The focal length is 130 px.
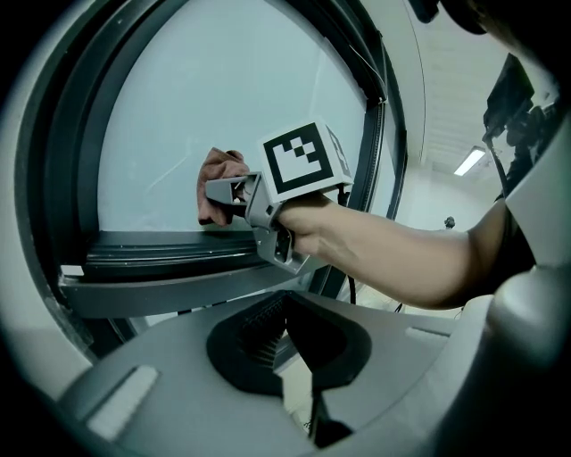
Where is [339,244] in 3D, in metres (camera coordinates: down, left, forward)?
(0.017, -0.051, 0.123)

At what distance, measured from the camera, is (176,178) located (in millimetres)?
181

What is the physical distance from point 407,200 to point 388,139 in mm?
2244

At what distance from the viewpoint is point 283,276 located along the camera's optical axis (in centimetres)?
32.9

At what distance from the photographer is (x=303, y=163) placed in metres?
0.102

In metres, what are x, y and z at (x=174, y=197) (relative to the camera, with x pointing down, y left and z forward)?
(-0.049, 0.189, 0.187)

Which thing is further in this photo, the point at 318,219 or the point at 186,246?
the point at 186,246

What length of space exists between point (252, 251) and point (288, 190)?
16.0 cm

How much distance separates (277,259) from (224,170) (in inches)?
5.85

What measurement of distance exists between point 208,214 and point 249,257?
4.01 inches

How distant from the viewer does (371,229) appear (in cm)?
11.4

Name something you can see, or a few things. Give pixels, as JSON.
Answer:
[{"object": "cloth", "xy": [219, 176]}]

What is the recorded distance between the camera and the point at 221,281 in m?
0.215

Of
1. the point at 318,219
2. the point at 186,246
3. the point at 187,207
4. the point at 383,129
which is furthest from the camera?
the point at 383,129

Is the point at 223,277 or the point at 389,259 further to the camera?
the point at 223,277

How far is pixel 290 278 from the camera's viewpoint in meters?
0.352

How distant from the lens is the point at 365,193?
1.945 ft

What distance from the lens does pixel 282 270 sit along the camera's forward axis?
1.047 feet
